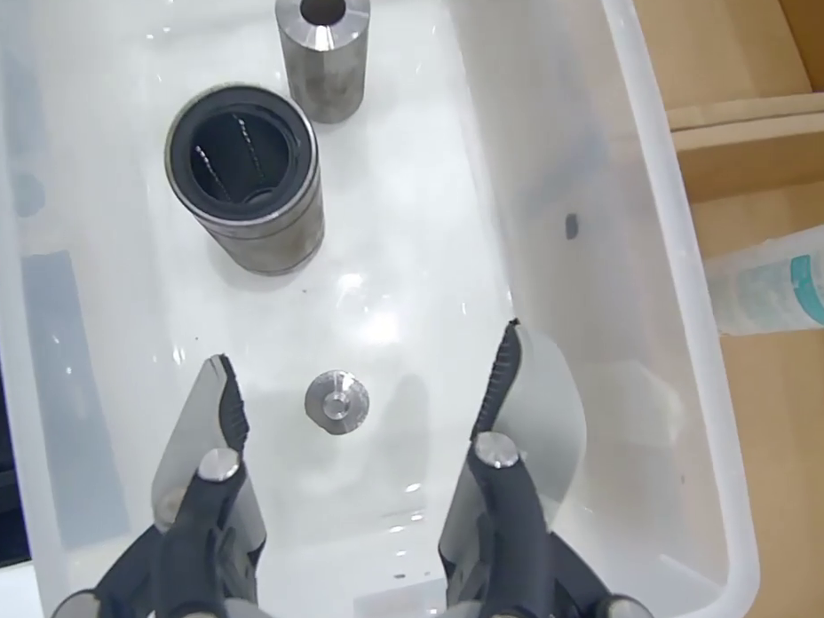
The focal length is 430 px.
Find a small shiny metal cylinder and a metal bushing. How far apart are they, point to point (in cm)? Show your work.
Small shiny metal cylinder: at (320, 5), depth: about 16.7 cm
Metal bushing: at (241, 152), depth: about 16.2 cm
Difference in the image plane: about 7.1 cm
Depth difference = 16.7 - 16.2 = 0.5 cm
Total distance = sqrt(difference in the image plane^2 + depth difference^2) = sqrt(7.1^2 + 0.5^2) = 7.1 cm
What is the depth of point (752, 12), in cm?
22.3
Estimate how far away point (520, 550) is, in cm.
7.0
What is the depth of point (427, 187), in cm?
21.5
